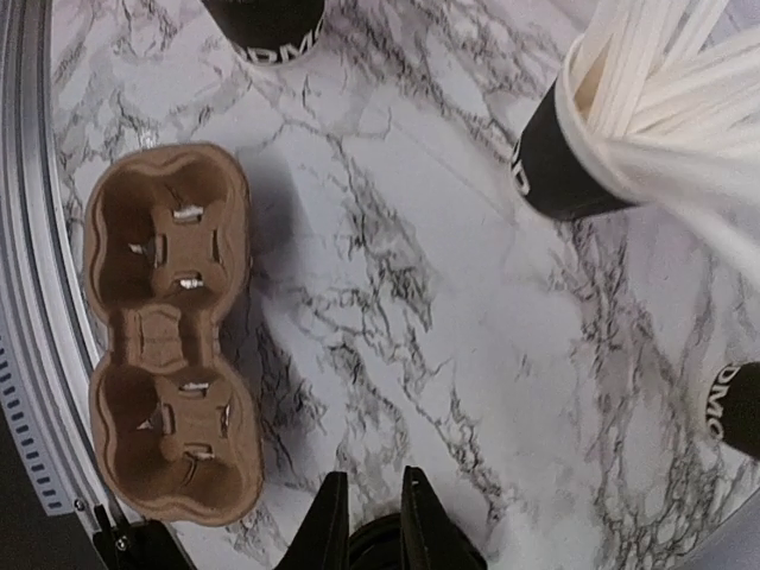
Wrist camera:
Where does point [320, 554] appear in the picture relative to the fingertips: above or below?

Below.

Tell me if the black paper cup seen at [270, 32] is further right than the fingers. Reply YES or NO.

NO.

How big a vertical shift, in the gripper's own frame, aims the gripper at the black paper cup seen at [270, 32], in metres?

0.128 m up.

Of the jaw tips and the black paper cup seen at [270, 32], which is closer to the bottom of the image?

The jaw tips.

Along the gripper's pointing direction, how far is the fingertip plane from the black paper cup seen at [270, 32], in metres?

0.182 m.

